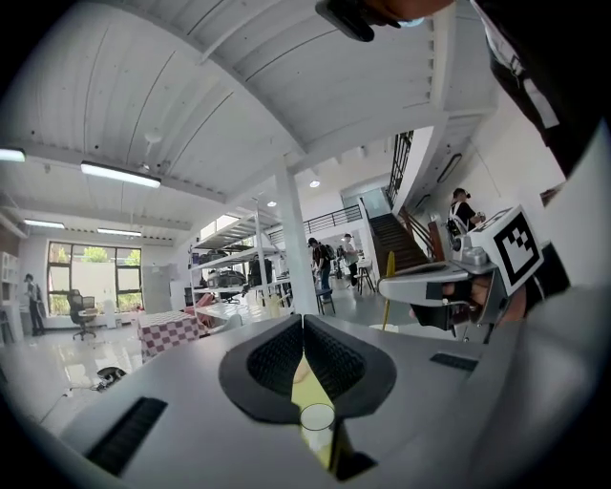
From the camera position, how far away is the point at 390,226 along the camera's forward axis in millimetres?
5263

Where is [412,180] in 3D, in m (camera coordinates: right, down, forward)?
(2.717, -1.610, 2.872)

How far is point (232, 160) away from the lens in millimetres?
1929

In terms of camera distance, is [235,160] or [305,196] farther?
[305,196]

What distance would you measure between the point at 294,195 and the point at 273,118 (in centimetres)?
102.7

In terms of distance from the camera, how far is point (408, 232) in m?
4.502

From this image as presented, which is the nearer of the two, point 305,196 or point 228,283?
point 228,283

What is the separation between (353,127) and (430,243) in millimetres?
3275

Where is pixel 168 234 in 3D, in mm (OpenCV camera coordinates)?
(-4313, -340, 3627)

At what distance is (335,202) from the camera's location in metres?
7.139

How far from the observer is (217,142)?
1.521 m

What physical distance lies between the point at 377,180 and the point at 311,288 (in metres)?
7.329

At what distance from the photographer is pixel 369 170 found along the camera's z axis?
21.042 ft

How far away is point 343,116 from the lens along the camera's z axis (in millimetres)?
1471

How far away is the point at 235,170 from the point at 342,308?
10.399 ft

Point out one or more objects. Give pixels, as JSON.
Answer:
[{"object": "cup", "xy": [317, 417]}]

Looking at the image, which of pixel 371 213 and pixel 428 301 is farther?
pixel 371 213

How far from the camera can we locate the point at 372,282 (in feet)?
11.091
